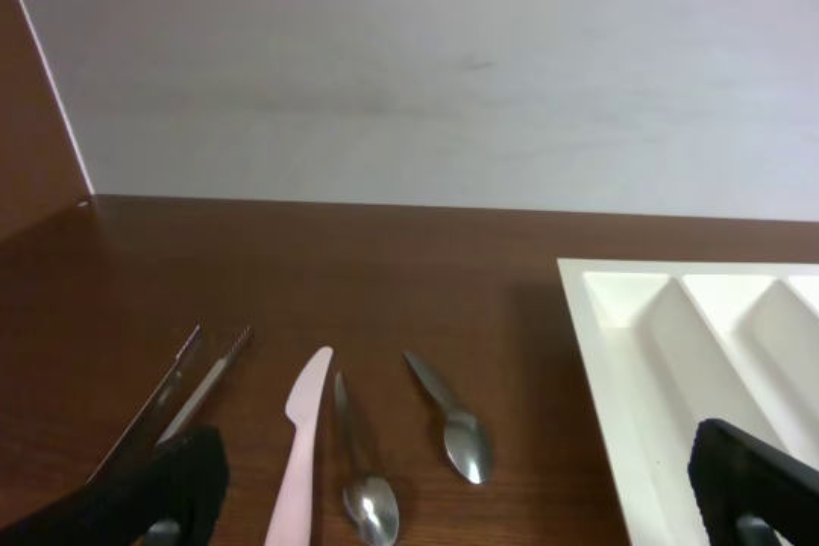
If the wrist camera were rolled a half turn about its viewing axis before the shot, which side of the knife at <298, 404> would the small silver metal spoon at <466, 434> appear on, left or right? Answer: left
If the arm must approach the knife at <298, 404> from the side without crossing over the small silver metal spoon at <466, 434> in the image, should it come from the left or right? Answer: left
